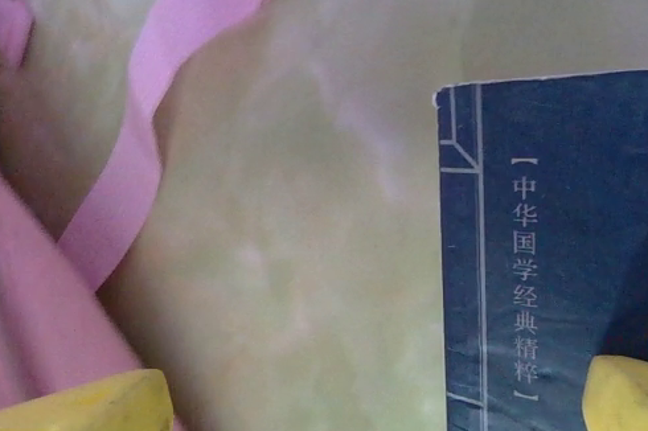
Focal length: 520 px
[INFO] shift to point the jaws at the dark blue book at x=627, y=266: 44 mm right; 21 mm up.
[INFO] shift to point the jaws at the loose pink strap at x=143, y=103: 73 mm left; 28 mm up.
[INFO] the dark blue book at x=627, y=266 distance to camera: 90 mm.
